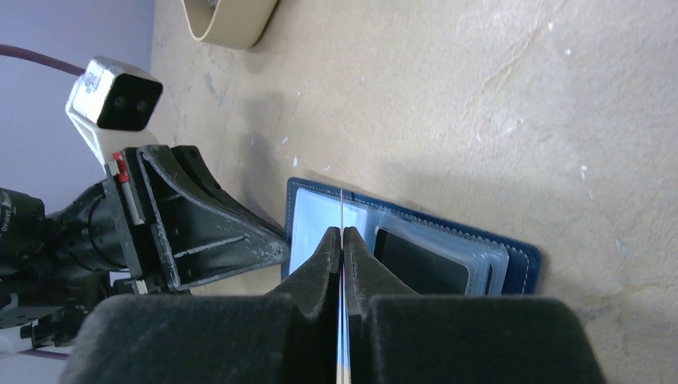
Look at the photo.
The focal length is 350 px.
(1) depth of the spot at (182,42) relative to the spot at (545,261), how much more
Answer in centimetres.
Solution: 31.8 cm
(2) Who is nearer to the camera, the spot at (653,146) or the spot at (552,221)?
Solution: the spot at (653,146)
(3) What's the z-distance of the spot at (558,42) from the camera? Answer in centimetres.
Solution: 12.1 cm
